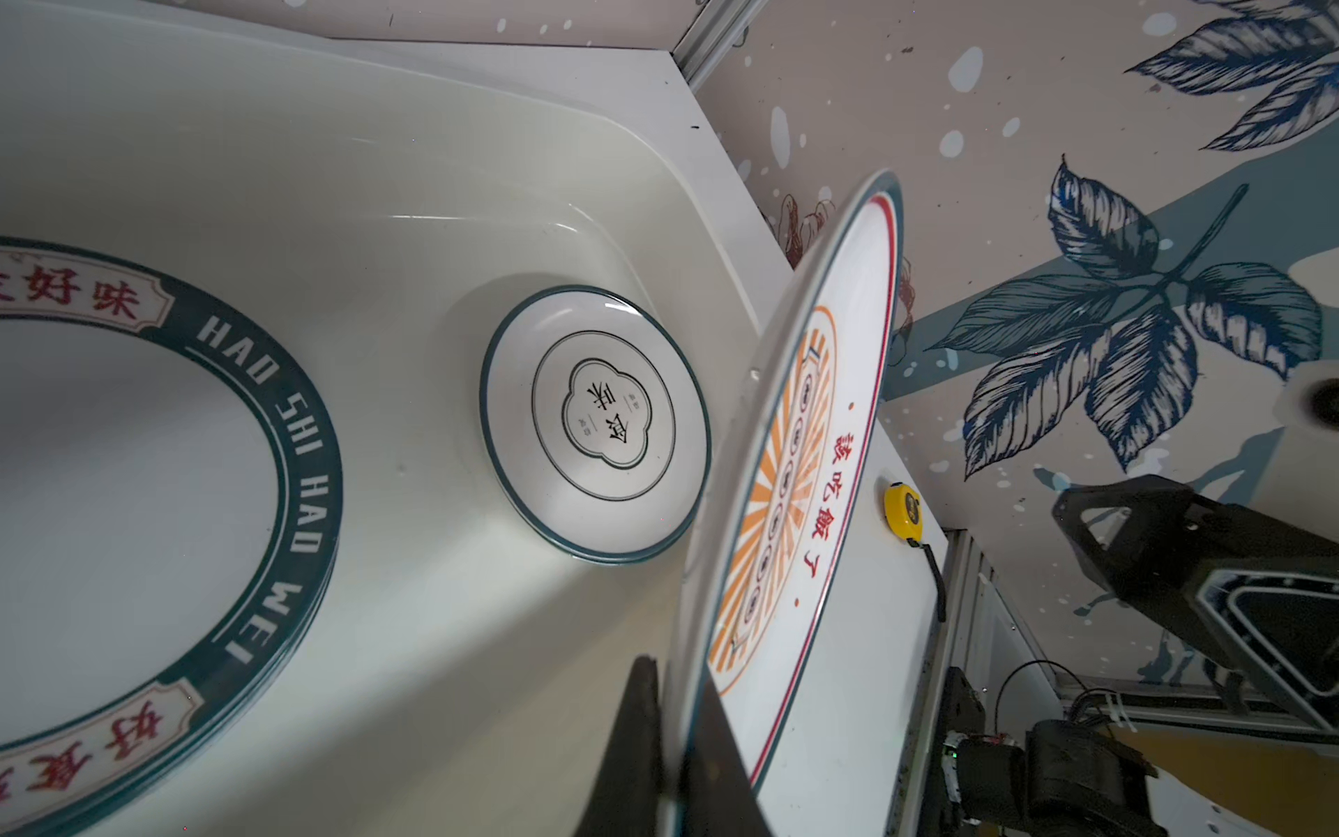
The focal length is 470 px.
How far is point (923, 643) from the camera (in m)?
0.532
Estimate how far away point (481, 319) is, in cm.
30.8
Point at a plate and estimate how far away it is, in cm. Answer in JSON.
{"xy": [593, 408], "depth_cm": 33.8}
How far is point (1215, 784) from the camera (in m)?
0.589
